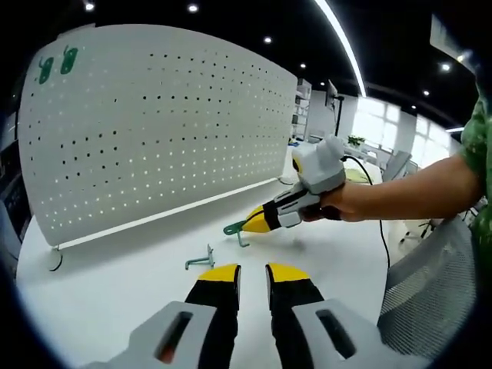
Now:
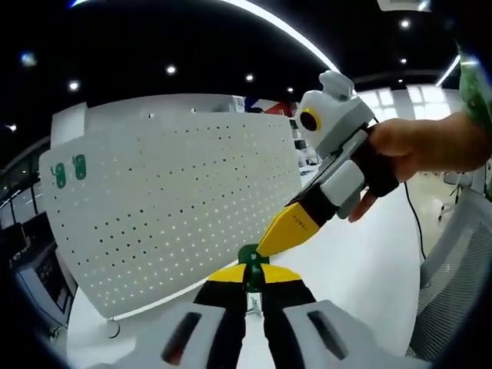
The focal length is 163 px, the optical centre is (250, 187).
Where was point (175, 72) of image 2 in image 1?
[197, 11]
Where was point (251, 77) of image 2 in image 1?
[270, 40]
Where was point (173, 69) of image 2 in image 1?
[195, 8]
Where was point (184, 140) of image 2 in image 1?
[187, 55]
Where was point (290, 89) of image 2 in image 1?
[303, 65]
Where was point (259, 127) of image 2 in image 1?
[267, 73]
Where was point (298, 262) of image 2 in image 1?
hidden
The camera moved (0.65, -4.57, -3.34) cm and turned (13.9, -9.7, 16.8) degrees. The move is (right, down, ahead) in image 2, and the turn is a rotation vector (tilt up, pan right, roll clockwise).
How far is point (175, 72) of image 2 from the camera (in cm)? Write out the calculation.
Match in image 1: (197, 11)
Lens distortion: too large to triangulate
Depth ≈ 212.6 cm
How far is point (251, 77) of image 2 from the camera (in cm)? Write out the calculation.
Match in image 1: (270, 40)
Lens distortion: too large to triangulate
Depth ≈ 304.8 cm
